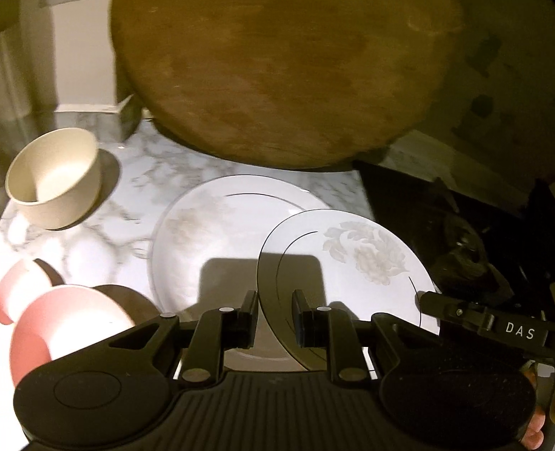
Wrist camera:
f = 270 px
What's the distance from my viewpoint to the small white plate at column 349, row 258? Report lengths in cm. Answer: 20.7 cm
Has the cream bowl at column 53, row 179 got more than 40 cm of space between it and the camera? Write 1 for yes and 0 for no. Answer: 0
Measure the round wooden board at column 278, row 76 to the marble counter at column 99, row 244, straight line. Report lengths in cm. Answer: 24.2 cm
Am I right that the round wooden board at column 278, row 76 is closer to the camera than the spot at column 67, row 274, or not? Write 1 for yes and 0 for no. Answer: 0
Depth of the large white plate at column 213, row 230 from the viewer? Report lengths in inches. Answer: 9.8 in
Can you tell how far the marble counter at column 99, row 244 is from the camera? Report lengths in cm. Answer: 21.5 cm
